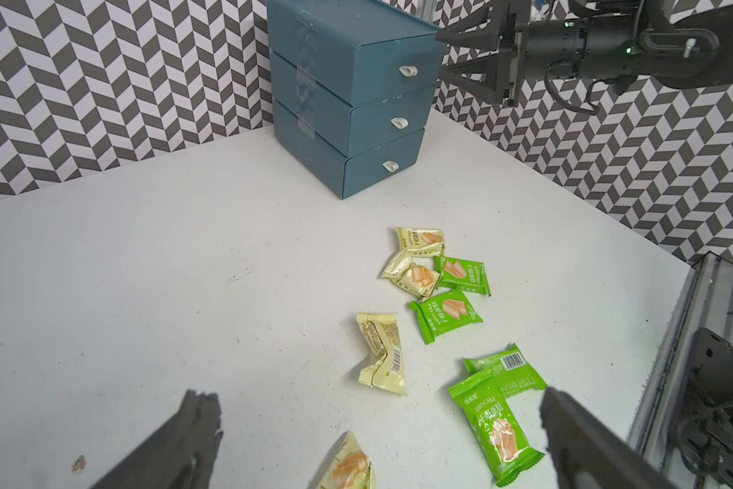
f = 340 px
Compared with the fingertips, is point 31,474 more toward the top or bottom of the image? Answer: bottom
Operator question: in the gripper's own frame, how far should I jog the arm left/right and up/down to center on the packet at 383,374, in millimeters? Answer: right: 26 and down: 216
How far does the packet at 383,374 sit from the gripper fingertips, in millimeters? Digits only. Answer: 279
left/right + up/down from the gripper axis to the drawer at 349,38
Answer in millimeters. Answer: left: 9 and up: 71
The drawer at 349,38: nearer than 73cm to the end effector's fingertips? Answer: yes
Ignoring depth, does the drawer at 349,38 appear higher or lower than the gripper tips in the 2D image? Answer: higher
